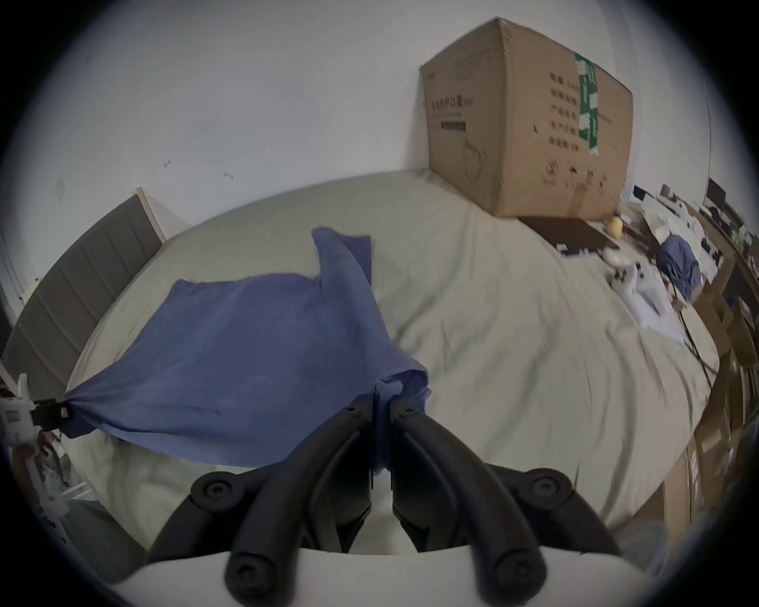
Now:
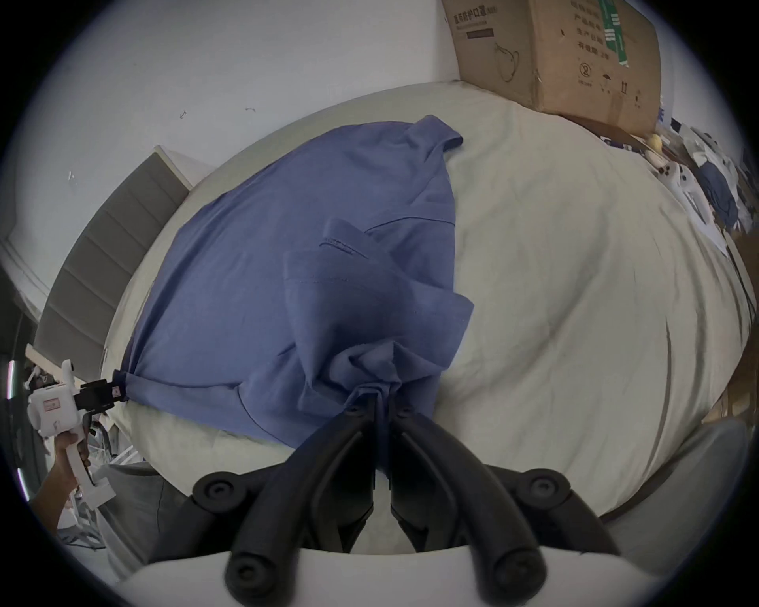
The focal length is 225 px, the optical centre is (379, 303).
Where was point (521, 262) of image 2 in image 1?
hidden
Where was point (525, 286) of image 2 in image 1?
hidden
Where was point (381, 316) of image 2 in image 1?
hidden
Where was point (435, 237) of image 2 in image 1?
hidden
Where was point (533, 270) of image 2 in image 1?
hidden
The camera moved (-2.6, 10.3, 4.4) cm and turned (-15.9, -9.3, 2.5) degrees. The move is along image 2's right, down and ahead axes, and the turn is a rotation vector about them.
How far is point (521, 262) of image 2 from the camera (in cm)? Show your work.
Same point in image 1: hidden, so can't triangulate
Estimated depth ≈ 14.0 cm
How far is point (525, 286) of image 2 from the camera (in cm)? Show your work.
Same point in image 1: hidden, so can't triangulate
Estimated depth ≈ 13.2 cm
